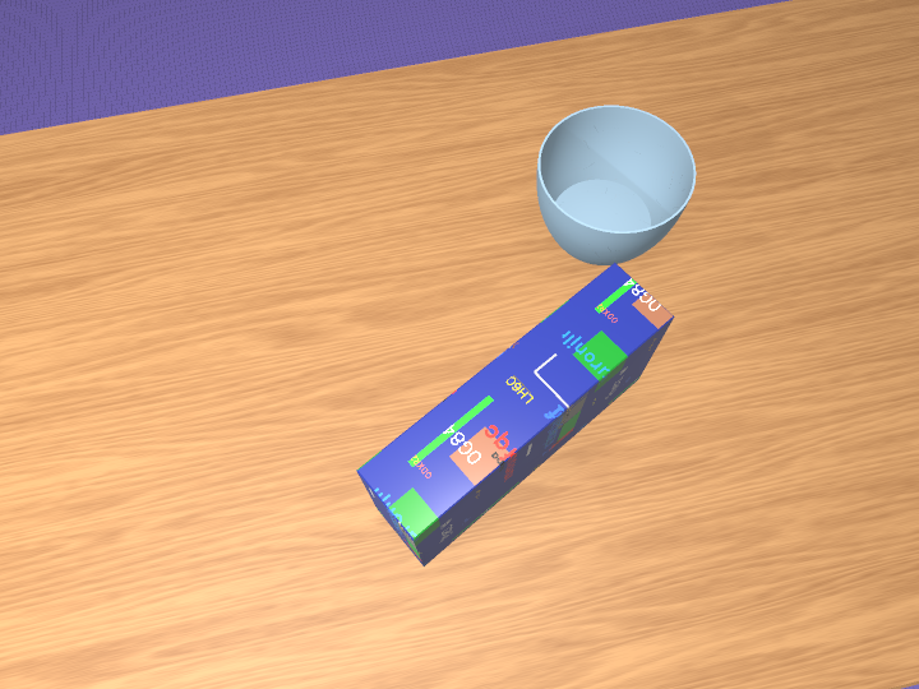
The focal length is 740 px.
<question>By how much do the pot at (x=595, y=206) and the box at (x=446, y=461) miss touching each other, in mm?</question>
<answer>Around 45 millimeters</answer>
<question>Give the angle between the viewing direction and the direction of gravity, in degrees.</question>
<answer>Around 24 deg</answer>
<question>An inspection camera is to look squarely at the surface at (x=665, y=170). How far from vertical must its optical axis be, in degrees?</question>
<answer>Around 79 deg</answer>
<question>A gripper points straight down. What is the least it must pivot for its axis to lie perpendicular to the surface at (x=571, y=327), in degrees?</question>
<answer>Around 0 deg</answer>
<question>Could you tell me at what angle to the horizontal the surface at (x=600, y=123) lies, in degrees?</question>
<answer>Around 86 deg</answer>
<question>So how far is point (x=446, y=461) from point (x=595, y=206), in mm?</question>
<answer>Around 296 millimeters</answer>
